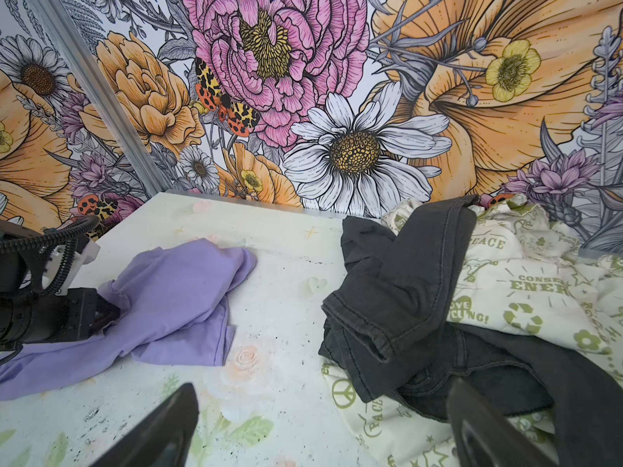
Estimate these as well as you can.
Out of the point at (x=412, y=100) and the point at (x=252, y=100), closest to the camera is the point at (x=412, y=100).
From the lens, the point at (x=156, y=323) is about 397 millimeters away.
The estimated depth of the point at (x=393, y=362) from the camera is 251 millimeters.
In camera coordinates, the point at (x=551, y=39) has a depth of 317 millimeters.
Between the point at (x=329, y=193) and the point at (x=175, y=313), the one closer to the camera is the point at (x=175, y=313).
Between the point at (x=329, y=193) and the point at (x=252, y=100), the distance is 237 millimeters.
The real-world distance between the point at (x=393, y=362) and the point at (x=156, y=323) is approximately 346 millimeters.
